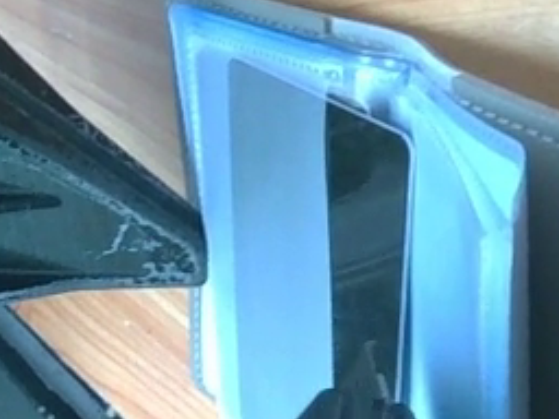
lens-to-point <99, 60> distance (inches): 10
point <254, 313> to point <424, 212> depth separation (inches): 2
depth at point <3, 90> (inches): 8
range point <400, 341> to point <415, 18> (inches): 2
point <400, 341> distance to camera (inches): 6
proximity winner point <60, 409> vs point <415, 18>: point <415, 18>
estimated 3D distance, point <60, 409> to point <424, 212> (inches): 10
